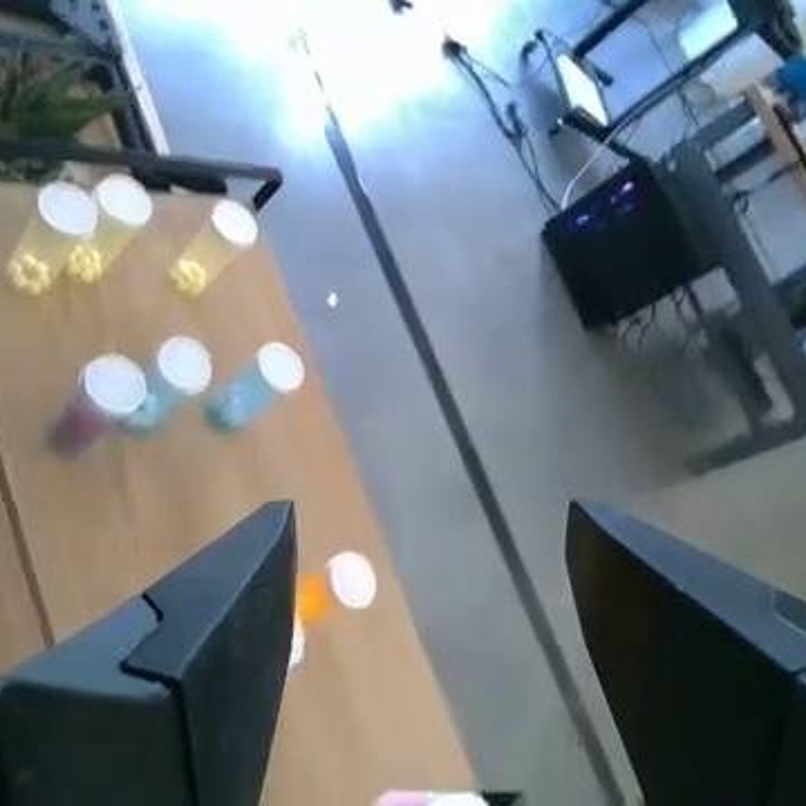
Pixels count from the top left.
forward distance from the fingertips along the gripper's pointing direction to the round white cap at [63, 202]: 23 centimeters
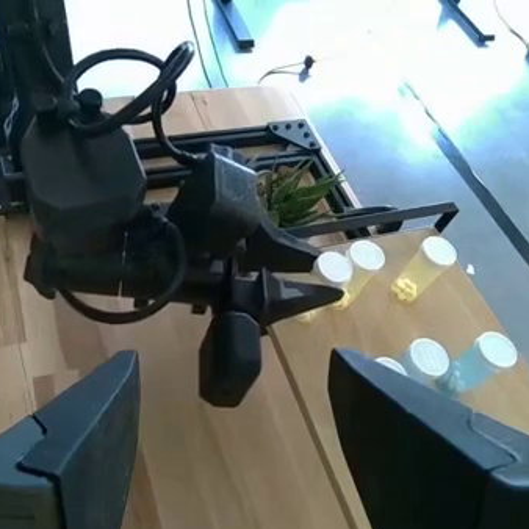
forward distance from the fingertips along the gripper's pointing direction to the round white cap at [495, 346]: 21 centimeters
